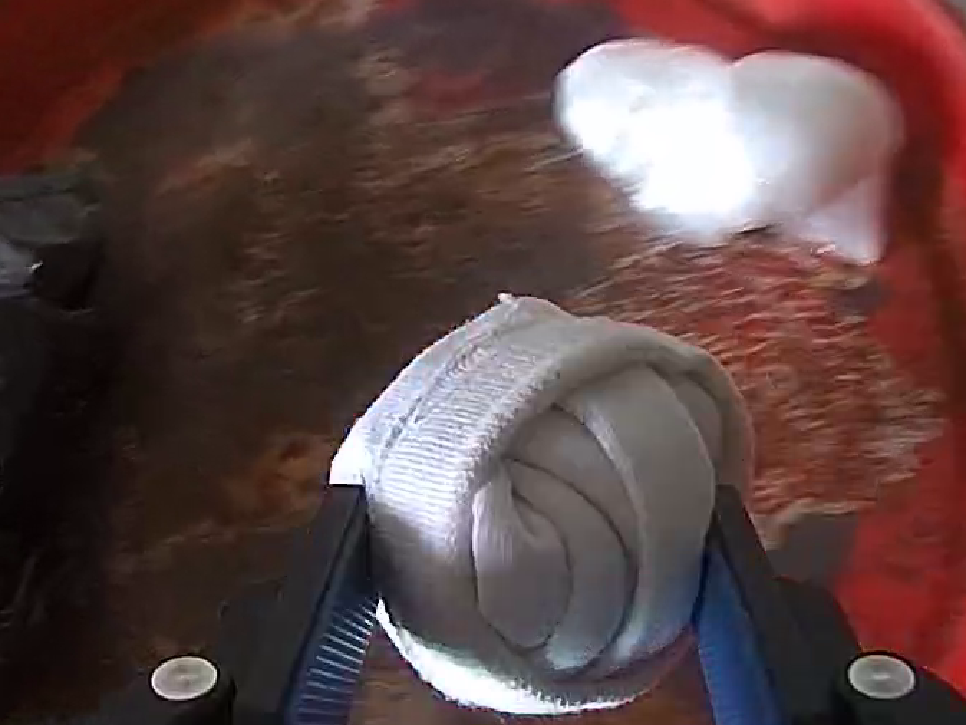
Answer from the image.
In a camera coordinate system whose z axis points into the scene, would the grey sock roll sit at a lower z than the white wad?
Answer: yes
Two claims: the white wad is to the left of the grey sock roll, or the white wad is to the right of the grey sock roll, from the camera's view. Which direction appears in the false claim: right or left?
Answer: left
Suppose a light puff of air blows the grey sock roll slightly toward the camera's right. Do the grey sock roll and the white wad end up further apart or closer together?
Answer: closer together
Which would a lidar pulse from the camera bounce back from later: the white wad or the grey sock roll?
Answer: the white wad
